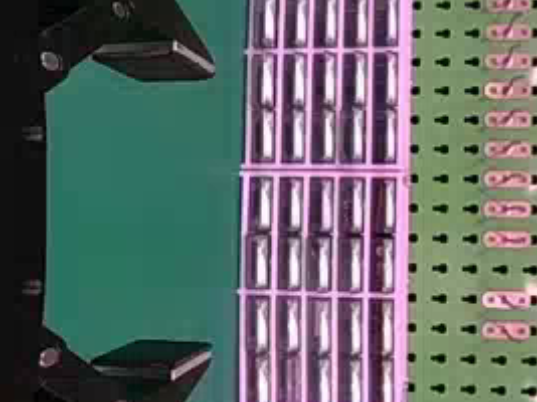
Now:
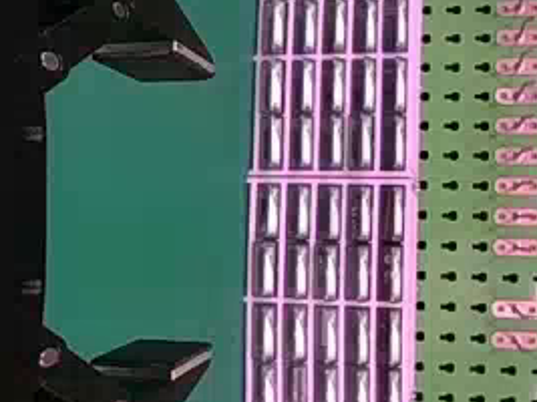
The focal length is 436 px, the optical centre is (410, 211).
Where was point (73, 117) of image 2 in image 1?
[67, 108]
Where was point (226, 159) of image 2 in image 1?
[218, 152]
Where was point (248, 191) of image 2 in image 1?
[240, 185]
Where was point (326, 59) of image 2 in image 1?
[318, 53]
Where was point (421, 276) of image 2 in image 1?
[412, 268]
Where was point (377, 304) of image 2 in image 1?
[369, 295]
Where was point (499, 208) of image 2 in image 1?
[489, 200]
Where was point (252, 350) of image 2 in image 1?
[245, 342]
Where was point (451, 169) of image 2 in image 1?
[442, 163]
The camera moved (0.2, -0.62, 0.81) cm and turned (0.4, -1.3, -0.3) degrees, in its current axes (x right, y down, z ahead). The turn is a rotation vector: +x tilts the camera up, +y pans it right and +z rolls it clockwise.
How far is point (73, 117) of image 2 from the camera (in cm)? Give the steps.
In image 1: (67, 108)
Lens distortion: too large to triangulate
Depth ≈ 33.3 cm
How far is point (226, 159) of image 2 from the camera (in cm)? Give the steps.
In image 1: (218, 152)
Lens distortion: small
Corrected for the turn = (218, 152) rotated by (-0.4, 1.3, 0.3) degrees = (230, 155)
Parallax in x = 230 − 226 = 4 px, too small to triangulate
Depth ≈ 53.9 cm
